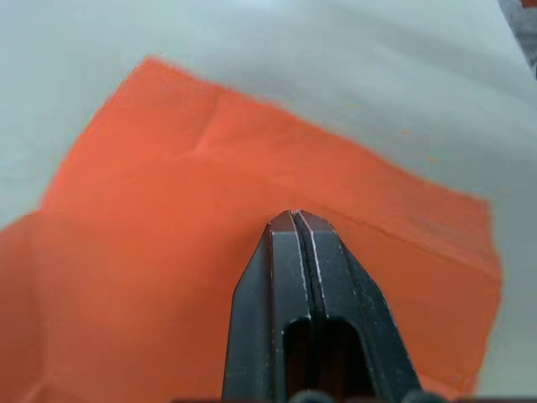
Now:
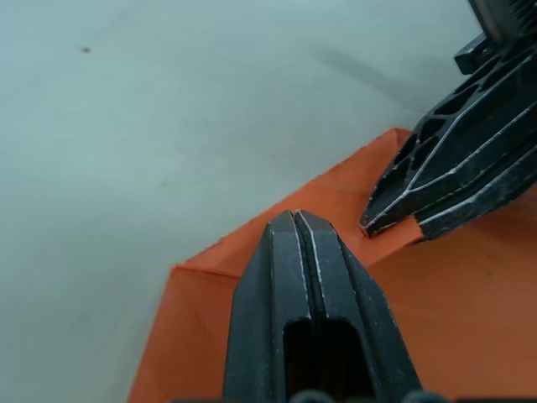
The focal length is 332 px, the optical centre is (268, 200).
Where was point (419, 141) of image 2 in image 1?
moved
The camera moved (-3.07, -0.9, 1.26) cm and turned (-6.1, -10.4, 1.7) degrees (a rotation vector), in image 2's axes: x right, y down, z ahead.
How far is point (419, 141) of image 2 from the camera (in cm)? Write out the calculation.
Match in image 1: it moved, so can't triangulate
Estimated depth ≈ 9.8 cm
